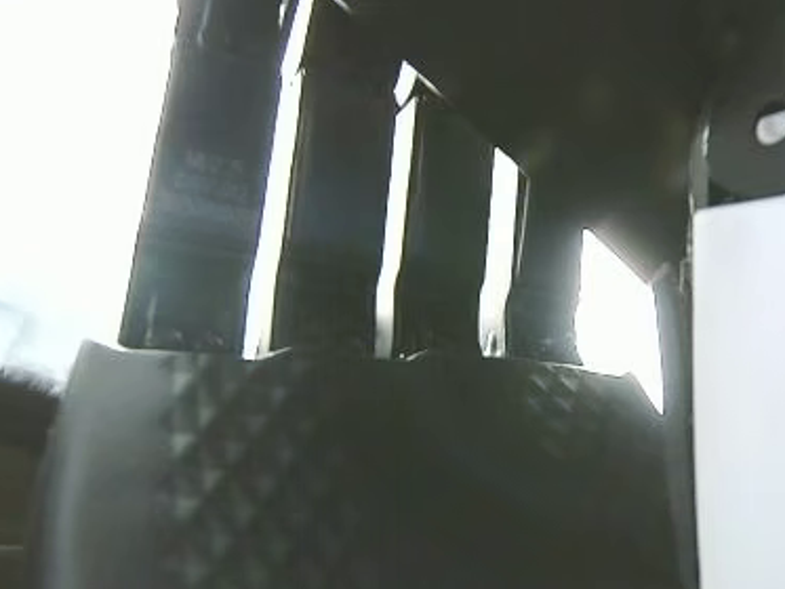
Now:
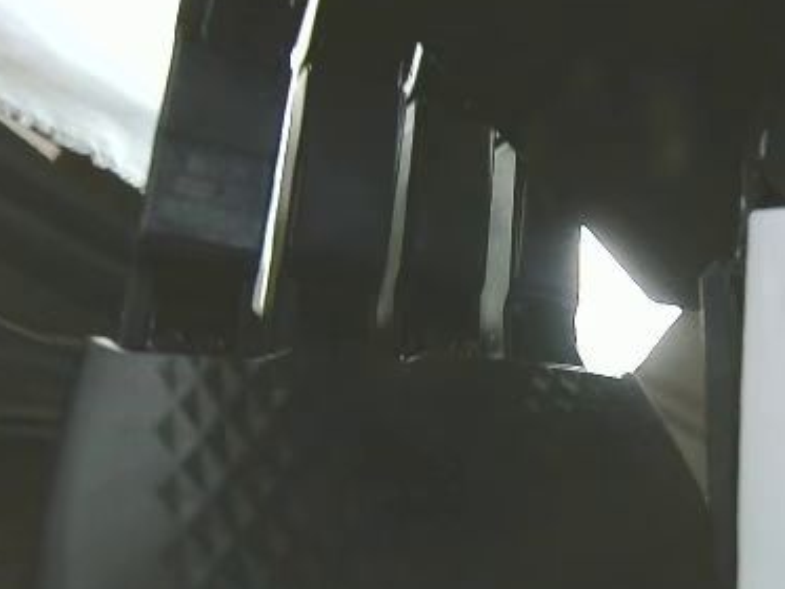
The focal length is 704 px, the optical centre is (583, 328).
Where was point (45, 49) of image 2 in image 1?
out of view
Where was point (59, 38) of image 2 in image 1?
out of view
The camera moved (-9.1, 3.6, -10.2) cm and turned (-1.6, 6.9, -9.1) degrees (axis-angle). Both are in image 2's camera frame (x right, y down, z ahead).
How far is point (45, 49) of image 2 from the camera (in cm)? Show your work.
In image 1: out of view, so can't triangulate
Estimated depth ≈ 33.0 cm
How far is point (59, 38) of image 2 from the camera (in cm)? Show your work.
In image 1: out of view, so can't triangulate
Estimated depth ≈ 33.2 cm
